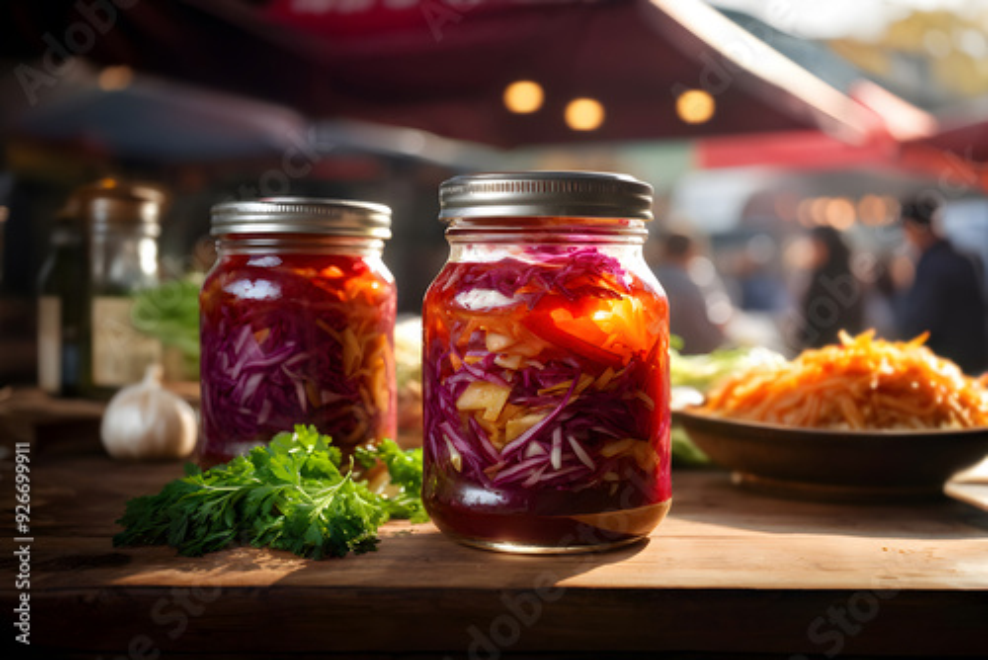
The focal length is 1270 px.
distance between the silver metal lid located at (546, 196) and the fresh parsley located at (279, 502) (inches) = 5.8
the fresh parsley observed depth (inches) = 18.3
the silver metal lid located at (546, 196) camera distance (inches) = 17.3
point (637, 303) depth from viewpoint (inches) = 17.8
